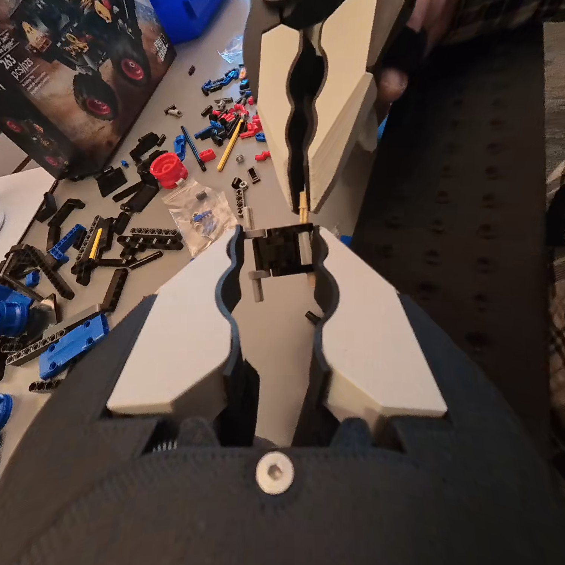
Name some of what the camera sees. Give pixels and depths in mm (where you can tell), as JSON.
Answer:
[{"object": "printed set box", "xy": [34, 51], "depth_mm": 272}, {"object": "small black Technic frame assembly", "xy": [282, 250], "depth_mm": 148}, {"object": "desk", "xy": [268, 168]}, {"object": "tan axle pin", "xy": [303, 205], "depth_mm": 146}]

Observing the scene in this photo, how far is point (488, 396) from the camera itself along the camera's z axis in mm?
67

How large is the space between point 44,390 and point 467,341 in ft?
0.897

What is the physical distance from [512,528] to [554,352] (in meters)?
0.138

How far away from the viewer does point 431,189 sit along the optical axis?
7.36 inches

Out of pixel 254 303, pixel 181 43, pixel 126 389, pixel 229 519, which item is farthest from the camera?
pixel 181 43

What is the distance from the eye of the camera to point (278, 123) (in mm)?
147

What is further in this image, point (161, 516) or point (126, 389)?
point (126, 389)

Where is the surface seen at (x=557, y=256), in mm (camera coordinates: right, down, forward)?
(143, -15, 158)

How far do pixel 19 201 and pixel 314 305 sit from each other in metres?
0.413

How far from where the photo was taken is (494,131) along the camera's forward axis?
0.192m

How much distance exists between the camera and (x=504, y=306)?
0.147 metres

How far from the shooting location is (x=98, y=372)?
0.070 meters

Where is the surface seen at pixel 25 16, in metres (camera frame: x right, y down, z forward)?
(-0.240, -0.250, 0.262)

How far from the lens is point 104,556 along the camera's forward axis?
43mm

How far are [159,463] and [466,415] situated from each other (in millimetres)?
59

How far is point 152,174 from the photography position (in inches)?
11.64

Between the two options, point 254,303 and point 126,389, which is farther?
point 254,303
